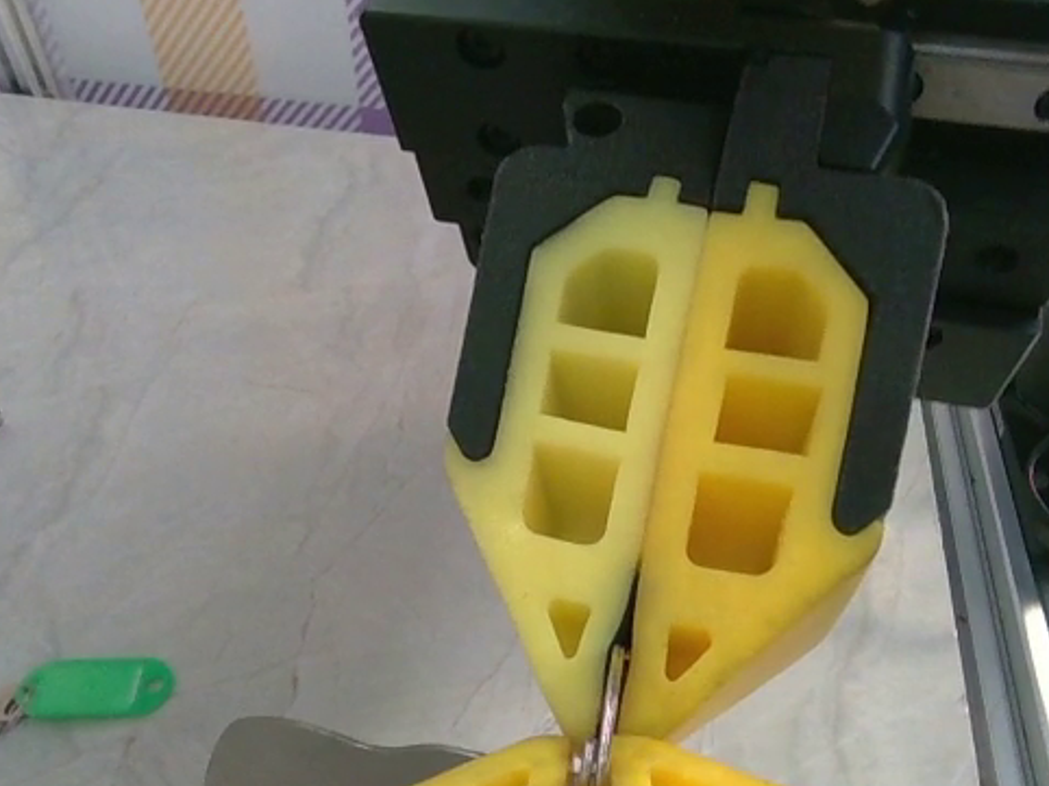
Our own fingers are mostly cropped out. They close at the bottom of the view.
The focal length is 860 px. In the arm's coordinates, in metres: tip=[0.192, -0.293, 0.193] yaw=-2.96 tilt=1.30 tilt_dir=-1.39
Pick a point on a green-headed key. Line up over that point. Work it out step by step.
Green-headed key: pixel (94, 691)
Going straight down, the gripper lands: below the image
Gap right in the image ≈ -0.163 m
Gap up in the image ≈ 0.117 m
Image right, in the arm's axes = (cos(yaw), sin(yaw)) = (cos(-2.96), sin(-2.96)) = (-0.984, -0.181)
Image up, in the arm's axes = (-sin(yaw), cos(yaw)) = (0.181, -0.984)
Move = gap right × image right + gap up × image up = -0.163 × (-0.984, -0.181) + 0.117 × (0.181, -0.984) = (0.182, -0.086) m
Goal = tip + move = (0.192, -0.293) + (0.182, -0.086) = (0.374, -0.379) m
Length of the move = √(0.182² + (-0.086)²) = 0.201 m
Already lined up (within 0.02 m)? 0.201 ≥ 0.02, so no
